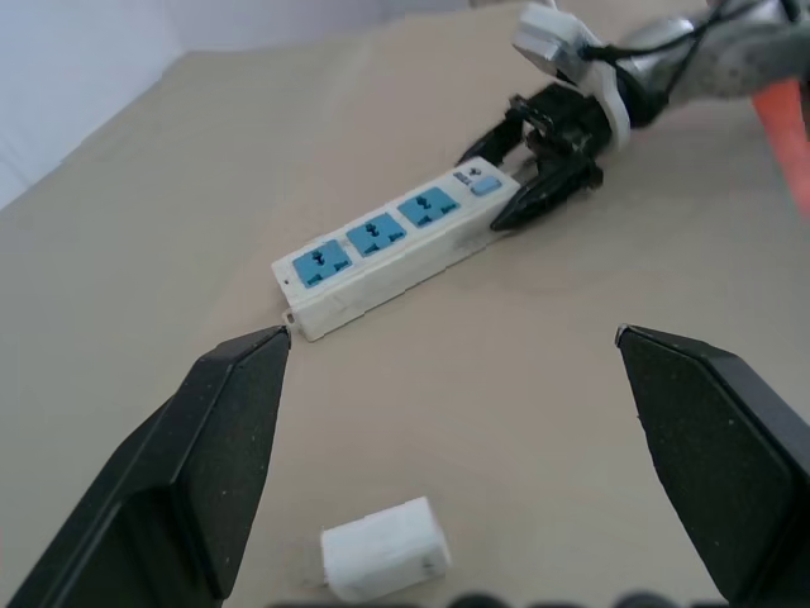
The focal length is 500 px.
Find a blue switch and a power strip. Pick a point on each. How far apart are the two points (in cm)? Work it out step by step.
Blue switch: at (487, 184), depth ≈ 35.6 cm
Power strip: at (361, 265), depth ≈ 33.2 cm
Difference across the image ≈ 10.7 cm
Depth difference = 35.6 - 33.2 = 2.4 cm
Straight-line distance = √(difference across the image² + depth difference²) = √(10.7² + 2.4²) = 11.0 cm
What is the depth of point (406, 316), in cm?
33.7
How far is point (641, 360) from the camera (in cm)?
9.3
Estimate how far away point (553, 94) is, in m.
0.372
